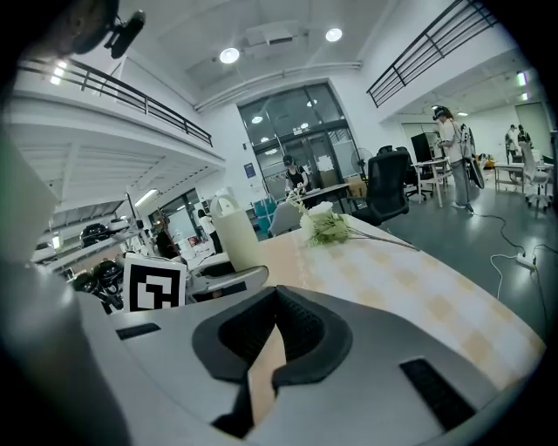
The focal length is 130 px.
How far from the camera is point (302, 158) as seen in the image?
4.174 m

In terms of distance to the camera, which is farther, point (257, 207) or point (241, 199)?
point (241, 199)

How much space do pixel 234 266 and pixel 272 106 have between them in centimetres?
551.6

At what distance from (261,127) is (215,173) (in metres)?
2.283

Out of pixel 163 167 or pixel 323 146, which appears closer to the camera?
pixel 163 167

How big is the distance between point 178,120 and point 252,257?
3.990 meters

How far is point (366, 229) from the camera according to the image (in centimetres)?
34.4

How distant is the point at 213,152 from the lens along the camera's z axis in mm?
3272

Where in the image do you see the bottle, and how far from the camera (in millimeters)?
(234, 240), 203 millimeters

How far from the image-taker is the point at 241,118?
3752 millimetres

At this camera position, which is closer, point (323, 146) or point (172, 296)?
point (172, 296)

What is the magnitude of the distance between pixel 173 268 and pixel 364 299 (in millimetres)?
257

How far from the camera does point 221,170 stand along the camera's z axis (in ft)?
13.696

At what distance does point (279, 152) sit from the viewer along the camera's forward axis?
4.150 metres

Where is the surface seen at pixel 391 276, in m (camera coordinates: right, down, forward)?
(0.196, 0.095, 0.171)

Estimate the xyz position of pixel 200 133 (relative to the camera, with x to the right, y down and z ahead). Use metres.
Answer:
(-2.339, -2.681, 3.272)

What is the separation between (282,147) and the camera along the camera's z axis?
4.096 meters

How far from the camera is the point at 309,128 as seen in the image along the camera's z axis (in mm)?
3892
